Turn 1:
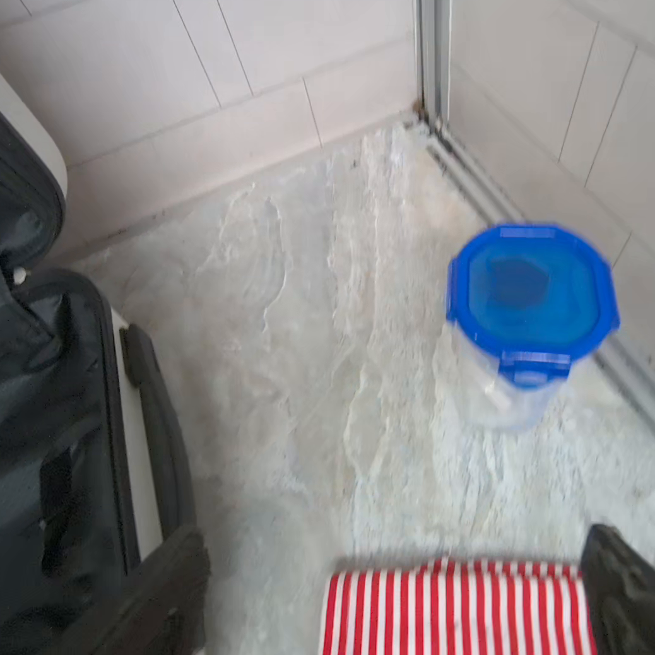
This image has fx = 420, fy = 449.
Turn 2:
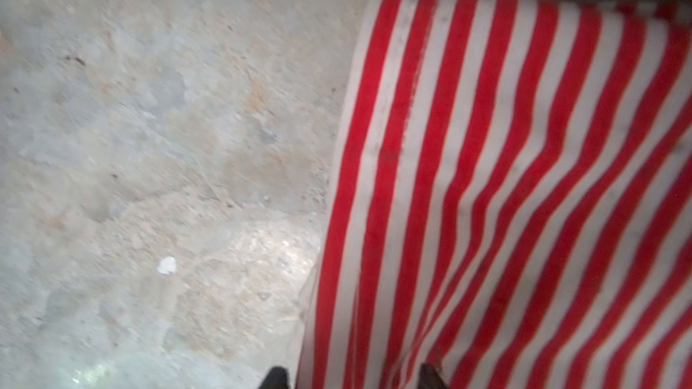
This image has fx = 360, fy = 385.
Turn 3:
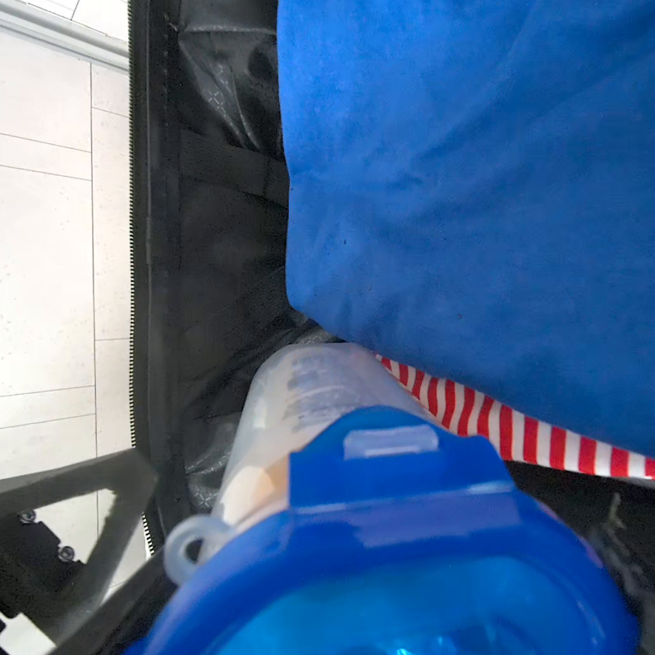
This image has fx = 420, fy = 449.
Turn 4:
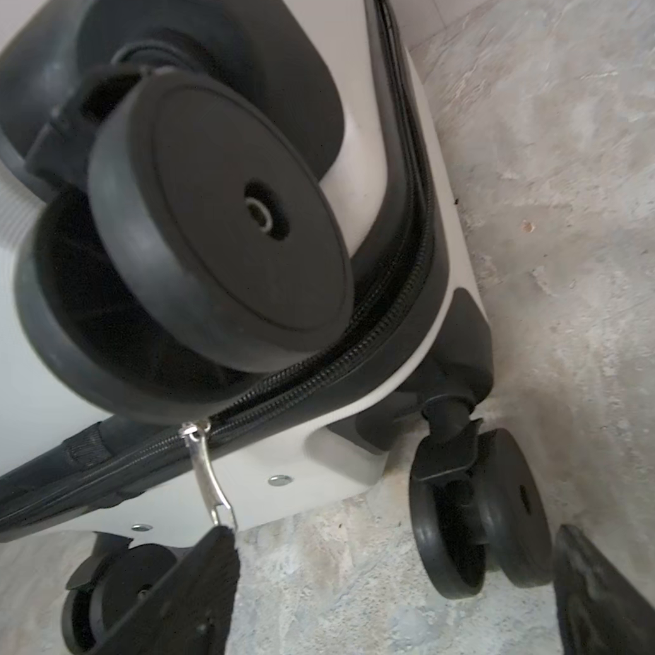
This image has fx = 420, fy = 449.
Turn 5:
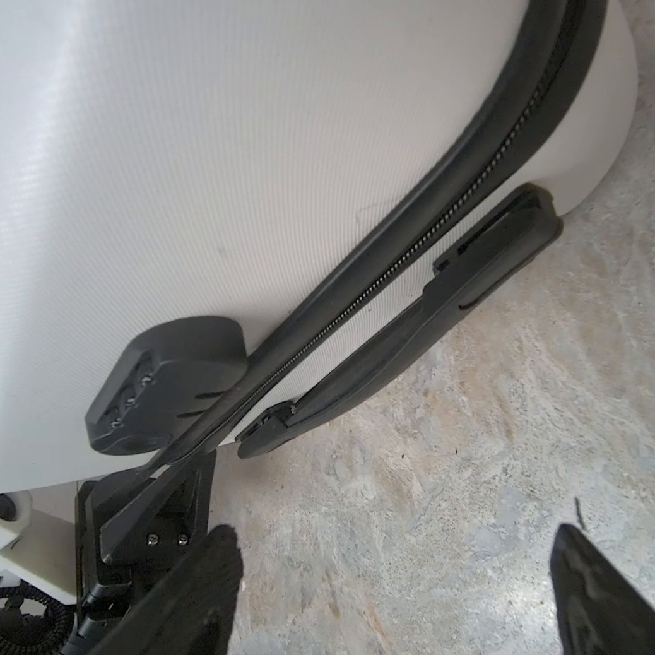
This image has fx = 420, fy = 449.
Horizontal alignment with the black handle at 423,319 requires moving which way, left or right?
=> right
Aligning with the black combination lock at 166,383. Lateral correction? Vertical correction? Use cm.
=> left: 5.8 centimetres; up: 1.7 centimetres
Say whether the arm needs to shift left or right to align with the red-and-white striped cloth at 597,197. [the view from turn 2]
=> right
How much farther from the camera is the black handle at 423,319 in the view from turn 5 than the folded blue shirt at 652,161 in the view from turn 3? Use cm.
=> 5.6 centimetres
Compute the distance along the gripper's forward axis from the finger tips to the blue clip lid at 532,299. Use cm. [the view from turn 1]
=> about 15.3 centimetres
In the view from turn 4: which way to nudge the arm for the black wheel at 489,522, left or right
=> right
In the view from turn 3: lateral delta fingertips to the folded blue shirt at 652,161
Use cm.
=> right: 6.7 centimetres
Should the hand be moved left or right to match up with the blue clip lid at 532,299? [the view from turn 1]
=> right
